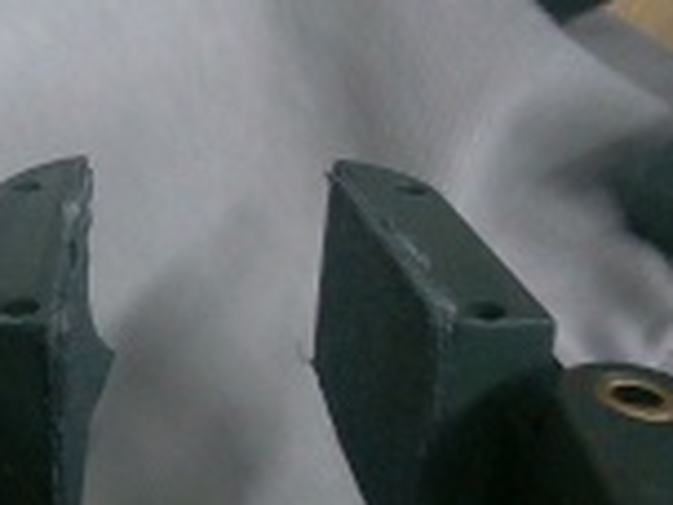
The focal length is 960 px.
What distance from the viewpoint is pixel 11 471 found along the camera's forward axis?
2.86 inches

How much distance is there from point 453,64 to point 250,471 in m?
0.073

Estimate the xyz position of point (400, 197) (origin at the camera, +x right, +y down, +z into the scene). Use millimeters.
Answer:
(5, -5, 91)

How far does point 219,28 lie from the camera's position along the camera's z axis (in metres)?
0.142

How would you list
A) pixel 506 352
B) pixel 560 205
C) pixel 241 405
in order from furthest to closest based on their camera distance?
pixel 560 205 → pixel 241 405 → pixel 506 352

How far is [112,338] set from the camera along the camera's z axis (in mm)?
106

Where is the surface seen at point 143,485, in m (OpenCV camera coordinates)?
(-0.020, 0.024, 0.099)

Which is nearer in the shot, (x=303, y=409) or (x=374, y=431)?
(x=374, y=431)

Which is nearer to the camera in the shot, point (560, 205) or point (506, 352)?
point (506, 352)

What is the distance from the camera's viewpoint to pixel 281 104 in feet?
0.452

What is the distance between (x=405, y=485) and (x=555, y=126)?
0.280 feet

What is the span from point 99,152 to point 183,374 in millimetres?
33

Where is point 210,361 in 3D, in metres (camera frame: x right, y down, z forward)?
(-0.014, 0.012, 0.108)

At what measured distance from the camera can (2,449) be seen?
0.072 meters

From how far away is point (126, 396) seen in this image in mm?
103

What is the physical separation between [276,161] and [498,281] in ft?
0.188

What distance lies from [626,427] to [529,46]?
98mm

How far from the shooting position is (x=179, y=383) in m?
0.105

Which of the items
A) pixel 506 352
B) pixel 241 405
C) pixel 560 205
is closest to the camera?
pixel 506 352

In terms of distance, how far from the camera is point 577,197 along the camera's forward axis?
13.5 cm

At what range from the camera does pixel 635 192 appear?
12.9 cm

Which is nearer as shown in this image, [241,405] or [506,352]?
[506,352]

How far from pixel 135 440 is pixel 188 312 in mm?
17
